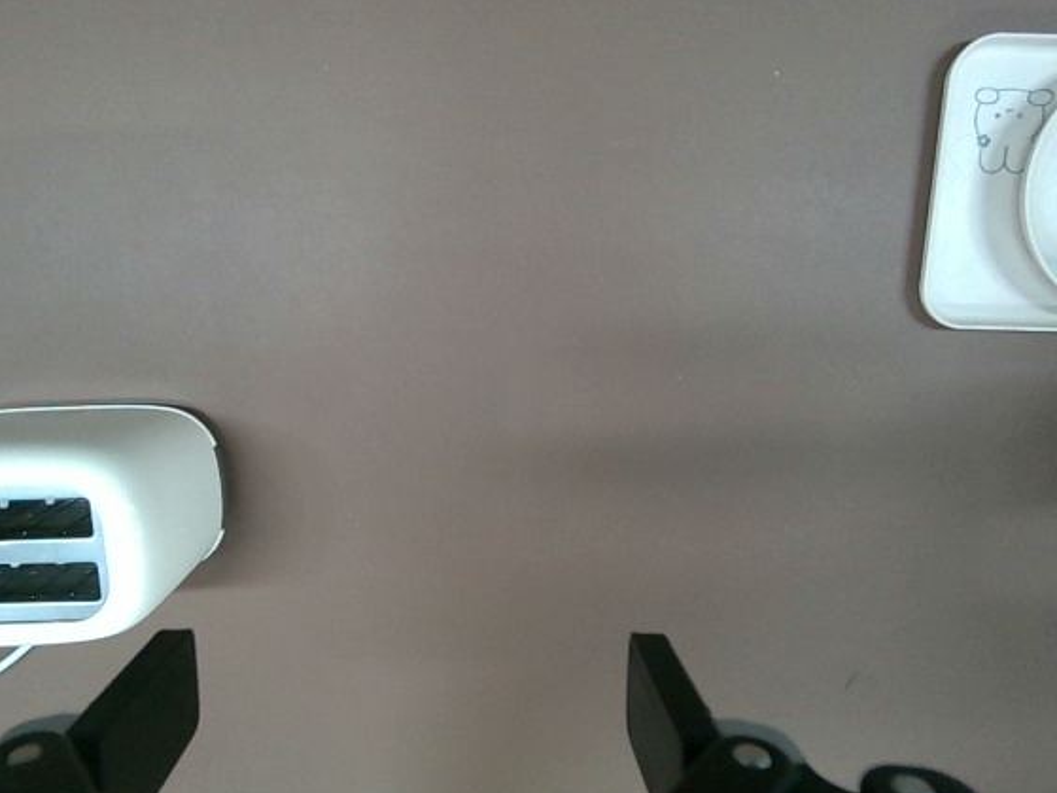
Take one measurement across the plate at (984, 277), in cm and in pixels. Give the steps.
True size: about 21.9 cm
Opposite edges: (988, 36), (988, 328)
Size in pixels = 328 - 36 = 292 px
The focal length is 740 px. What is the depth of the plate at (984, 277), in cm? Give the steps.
Distance from the camera = focal length * true size / size in pixels = 740 * 21.9 / 292 = 55.5 cm
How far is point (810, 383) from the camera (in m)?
0.59
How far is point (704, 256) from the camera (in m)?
0.57
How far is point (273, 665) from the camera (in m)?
0.61
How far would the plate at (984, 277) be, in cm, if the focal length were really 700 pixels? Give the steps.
Distance from the camera = focal length * true size / size in pixels = 700 * 21.9 / 292 = 52.5 cm
